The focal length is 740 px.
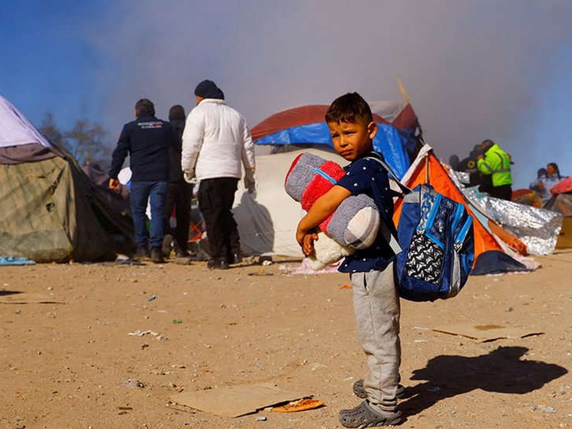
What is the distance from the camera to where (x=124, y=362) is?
4.41 metres

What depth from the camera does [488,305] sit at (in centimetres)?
618

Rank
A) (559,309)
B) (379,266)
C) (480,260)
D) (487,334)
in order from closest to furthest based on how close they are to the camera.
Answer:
(379,266) → (487,334) → (559,309) → (480,260)

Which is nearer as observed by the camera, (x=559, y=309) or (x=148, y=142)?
(x=559, y=309)

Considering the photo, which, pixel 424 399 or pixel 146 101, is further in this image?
pixel 146 101

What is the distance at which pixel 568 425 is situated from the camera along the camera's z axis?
3.03 metres

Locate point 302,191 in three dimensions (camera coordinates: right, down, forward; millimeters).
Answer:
(75, -105, 3299)

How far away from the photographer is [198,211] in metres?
12.2

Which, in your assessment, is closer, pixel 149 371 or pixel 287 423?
pixel 287 423

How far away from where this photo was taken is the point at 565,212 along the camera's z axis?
580 inches

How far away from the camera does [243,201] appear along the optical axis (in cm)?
1082

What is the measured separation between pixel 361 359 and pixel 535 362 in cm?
100

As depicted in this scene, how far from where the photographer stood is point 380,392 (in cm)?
314

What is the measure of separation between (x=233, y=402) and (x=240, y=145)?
17.4ft

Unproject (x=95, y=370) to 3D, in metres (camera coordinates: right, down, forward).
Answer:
(-1.06, 0.87, 4.16)

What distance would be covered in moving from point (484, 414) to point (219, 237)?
543cm

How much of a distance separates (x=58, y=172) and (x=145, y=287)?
299 cm

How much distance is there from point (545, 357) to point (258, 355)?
174cm

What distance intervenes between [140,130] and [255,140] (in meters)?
2.98

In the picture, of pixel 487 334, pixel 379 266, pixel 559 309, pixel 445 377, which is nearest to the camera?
pixel 379 266

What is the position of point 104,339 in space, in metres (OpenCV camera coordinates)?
(-1.22, 0.84, 5.01)

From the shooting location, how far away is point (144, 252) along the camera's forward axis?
360 inches

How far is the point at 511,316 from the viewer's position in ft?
18.6
